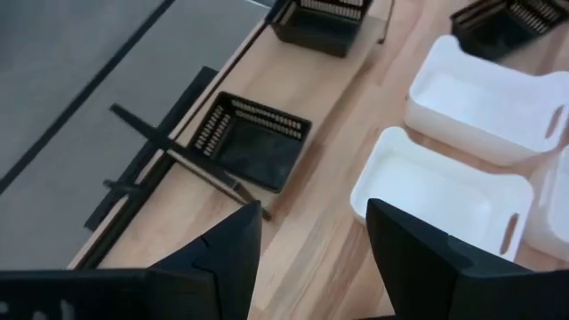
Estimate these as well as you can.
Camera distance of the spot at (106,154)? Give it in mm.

1561

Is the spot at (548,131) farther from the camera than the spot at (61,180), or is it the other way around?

spot at (61,180)

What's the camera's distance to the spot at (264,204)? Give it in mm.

466

